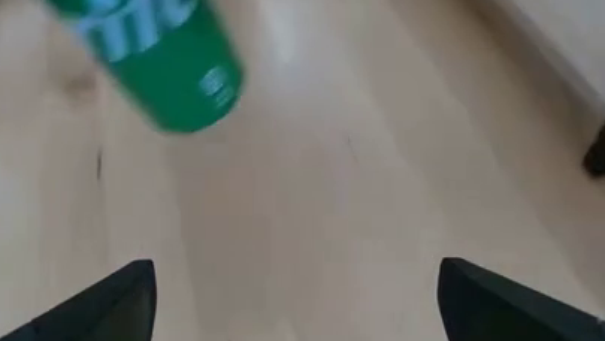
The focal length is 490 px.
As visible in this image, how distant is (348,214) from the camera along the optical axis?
28.4 centimetres

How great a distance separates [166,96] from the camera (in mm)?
223

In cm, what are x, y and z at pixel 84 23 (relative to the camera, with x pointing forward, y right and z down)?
(18.8, -8.7, -5.9)

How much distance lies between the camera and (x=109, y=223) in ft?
0.977

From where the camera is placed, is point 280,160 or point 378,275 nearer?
point 378,275

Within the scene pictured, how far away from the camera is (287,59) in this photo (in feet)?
1.198

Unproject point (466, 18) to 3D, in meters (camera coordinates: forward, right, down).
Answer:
(0.366, 0.116, -0.108)

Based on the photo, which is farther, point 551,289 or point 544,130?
point 544,130

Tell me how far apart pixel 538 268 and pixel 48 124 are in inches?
13.44

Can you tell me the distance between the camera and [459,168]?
0.964 ft

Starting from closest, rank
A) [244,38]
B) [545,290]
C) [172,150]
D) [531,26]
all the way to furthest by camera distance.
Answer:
[545,290]
[531,26]
[172,150]
[244,38]

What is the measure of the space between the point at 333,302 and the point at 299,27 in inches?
8.75

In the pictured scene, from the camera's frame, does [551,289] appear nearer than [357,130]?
Yes

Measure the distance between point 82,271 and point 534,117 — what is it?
289 millimetres

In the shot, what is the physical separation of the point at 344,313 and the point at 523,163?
0.446 feet

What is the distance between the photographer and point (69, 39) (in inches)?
16.41

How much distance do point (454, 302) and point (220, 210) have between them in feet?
0.692

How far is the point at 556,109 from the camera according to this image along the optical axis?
0.310 m

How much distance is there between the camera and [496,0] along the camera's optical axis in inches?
12.61

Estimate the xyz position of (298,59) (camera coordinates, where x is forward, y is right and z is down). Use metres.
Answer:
(0.364, -0.004, -0.082)

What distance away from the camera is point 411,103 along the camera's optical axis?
0.326 m

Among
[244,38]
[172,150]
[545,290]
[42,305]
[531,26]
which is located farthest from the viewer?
[244,38]

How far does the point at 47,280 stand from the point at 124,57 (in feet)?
0.527
